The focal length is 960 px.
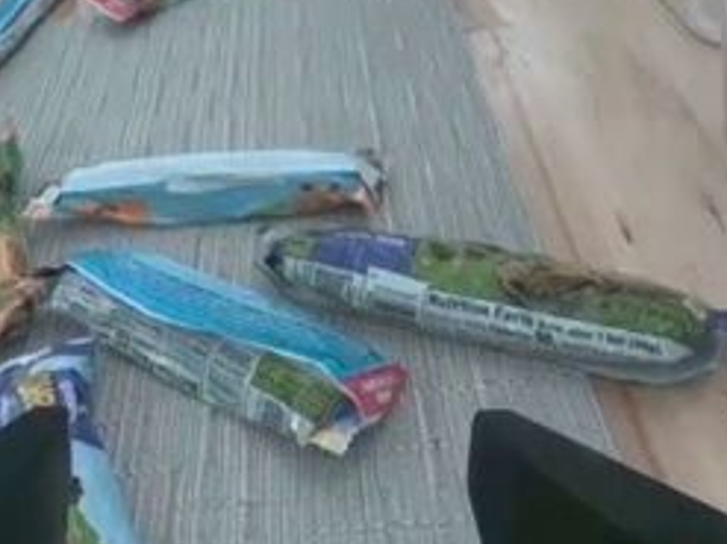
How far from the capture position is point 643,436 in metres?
0.26

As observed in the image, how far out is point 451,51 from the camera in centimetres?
43.7

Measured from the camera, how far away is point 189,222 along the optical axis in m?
0.35

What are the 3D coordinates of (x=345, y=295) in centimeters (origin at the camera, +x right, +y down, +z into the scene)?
(-0.6, 0.7, 29.6)

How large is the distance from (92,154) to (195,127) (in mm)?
47

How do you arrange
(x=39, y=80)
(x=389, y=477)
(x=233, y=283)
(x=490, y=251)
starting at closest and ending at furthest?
(x=389, y=477)
(x=490, y=251)
(x=233, y=283)
(x=39, y=80)

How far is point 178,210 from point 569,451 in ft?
0.89

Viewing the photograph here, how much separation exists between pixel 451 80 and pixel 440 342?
0.535 feet

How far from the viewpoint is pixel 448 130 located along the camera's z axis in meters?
0.39

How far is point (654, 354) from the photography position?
0.26 meters

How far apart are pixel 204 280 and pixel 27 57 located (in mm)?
273

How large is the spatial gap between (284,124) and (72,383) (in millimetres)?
172

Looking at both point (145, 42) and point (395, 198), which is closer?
point (395, 198)

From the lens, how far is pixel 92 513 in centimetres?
23.6

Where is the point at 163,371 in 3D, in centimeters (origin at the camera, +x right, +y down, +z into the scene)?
(-6.1, 3.0, 28.4)

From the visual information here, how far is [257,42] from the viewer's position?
47.8cm

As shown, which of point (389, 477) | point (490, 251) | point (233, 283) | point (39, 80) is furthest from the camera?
point (39, 80)

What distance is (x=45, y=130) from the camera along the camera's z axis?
43.6 cm

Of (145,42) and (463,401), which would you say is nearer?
(463,401)

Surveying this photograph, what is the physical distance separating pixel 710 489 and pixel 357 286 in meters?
0.11

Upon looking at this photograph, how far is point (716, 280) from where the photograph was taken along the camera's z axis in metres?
0.30

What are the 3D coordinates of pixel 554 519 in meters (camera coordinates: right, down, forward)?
(0.017, 0.022, 0.090)
